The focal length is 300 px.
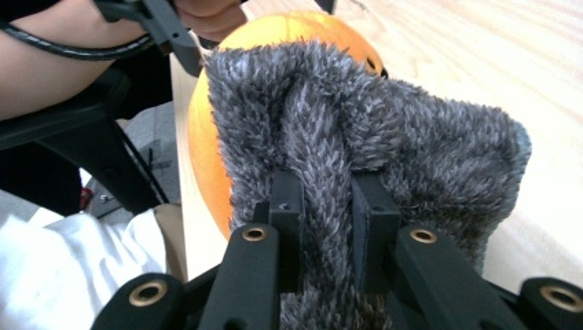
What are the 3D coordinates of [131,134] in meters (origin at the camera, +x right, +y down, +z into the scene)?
(-0.927, -0.184, 1.726)

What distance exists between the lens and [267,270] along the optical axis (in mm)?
58

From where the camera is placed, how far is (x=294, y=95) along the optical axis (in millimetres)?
86

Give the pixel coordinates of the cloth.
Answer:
(385,131)

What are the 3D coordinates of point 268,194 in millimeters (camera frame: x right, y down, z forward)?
(-7, 9, 92)

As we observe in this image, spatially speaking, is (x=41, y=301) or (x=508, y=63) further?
(x=41, y=301)

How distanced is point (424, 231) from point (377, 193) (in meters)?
0.015

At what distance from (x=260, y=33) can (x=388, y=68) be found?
180 millimetres

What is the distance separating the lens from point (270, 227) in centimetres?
7.1

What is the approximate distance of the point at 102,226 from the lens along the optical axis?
37.3 centimetres

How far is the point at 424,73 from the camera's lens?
26.5cm

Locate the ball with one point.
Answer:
(208,138)

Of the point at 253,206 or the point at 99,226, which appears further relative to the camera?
the point at 99,226

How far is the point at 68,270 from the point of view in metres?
0.294

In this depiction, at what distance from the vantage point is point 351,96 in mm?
86

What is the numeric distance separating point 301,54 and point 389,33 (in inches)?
10.79

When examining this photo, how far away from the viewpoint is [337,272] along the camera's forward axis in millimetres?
82

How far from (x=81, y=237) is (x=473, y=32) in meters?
0.470

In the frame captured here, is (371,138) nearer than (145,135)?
Yes
